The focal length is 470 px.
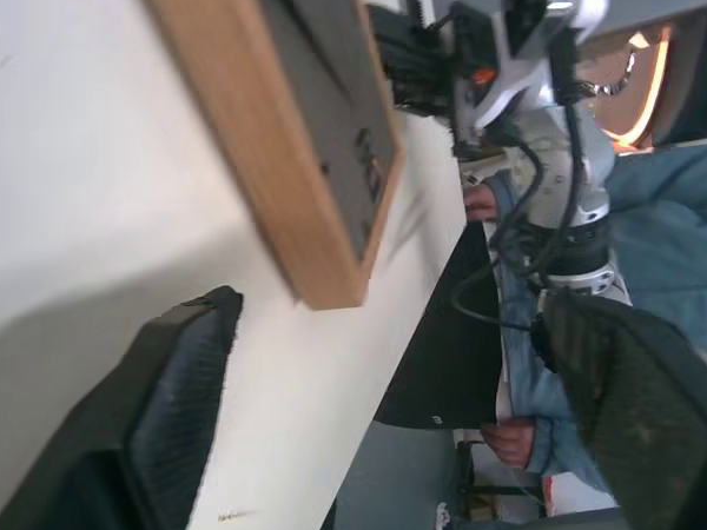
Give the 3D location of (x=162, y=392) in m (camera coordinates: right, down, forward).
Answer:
(-0.027, 0.018, 0.064)

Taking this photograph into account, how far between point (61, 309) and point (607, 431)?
0.334 ft

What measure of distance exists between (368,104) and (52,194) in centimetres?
14.7

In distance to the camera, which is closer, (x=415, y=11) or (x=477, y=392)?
(x=415, y=11)

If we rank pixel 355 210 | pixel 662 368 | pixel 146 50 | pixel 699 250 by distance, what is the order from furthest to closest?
pixel 699 250 > pixel 355 210 > pixel 146 50 > pixel 662 368

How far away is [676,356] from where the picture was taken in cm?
6.7

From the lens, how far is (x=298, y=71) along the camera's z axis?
133mm

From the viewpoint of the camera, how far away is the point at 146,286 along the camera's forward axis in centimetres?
10.8

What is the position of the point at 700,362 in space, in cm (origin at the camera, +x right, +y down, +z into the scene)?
(5.0, 1.4, 6.6)

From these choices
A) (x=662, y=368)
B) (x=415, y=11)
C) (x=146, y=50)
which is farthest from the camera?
(x=415, y=11)

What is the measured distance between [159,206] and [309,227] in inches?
1.91

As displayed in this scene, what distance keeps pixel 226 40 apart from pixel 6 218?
66 millimetres

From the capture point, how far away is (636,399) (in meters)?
0.070

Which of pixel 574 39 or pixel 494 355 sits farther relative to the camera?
pixel 494 355

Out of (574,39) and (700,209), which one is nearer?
(574,39)

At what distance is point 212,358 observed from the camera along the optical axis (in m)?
0.085

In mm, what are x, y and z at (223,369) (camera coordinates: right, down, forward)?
(-26, 21, 93)

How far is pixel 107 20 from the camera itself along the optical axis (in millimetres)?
104

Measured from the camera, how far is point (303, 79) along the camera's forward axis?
13.5 cm

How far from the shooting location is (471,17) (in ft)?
0.794

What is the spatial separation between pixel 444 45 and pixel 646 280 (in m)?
0.753

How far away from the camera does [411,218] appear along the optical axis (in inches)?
15.18
